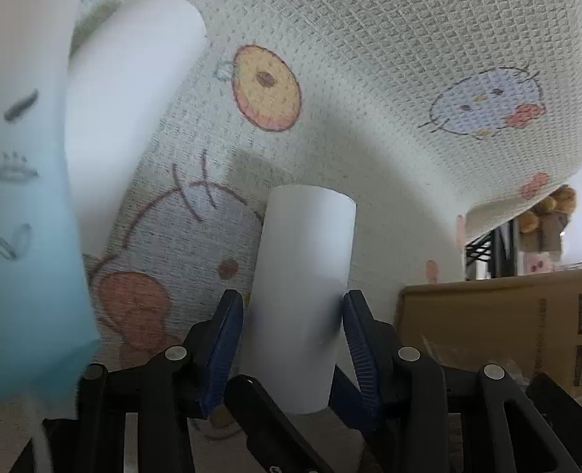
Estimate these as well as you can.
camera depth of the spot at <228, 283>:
12.3 centimeters
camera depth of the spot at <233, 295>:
10.7 centimeters
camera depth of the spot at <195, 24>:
8.1 centimeters
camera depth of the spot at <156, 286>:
10.2 centimeters
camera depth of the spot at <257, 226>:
13.5 centimeters
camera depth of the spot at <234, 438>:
11.4 centimeters
